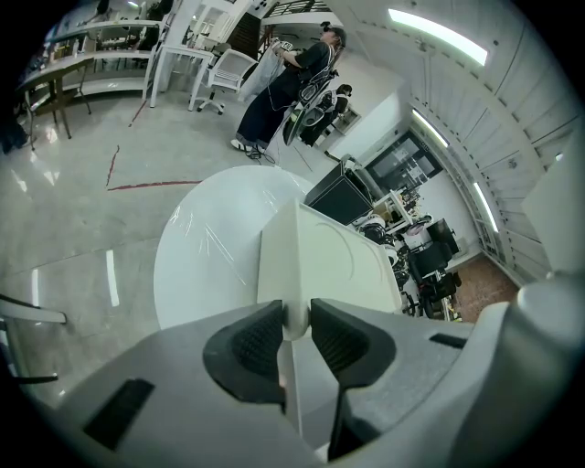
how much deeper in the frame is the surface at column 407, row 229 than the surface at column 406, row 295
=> 0.68 meters.
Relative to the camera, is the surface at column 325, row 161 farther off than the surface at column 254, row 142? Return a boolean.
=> True
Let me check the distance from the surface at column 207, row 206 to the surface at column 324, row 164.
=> 3.13 meters.
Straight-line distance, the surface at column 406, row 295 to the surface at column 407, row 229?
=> 1.58 meters.
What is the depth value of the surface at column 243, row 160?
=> 1.33 meters.
